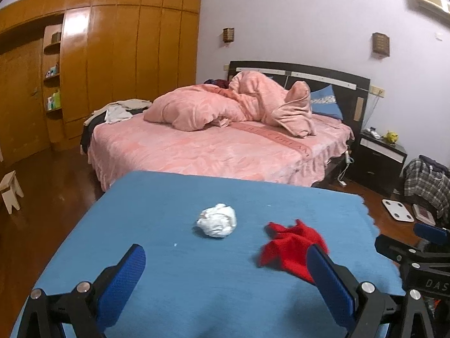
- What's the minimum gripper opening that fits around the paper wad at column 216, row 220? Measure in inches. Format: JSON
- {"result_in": 2.0}
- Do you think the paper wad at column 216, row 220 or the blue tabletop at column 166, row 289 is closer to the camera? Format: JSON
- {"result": "blue tabletop"}
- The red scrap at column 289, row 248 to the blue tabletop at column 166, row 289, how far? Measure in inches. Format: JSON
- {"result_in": 6.4}
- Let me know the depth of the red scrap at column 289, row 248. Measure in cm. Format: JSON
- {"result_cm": 23.5}
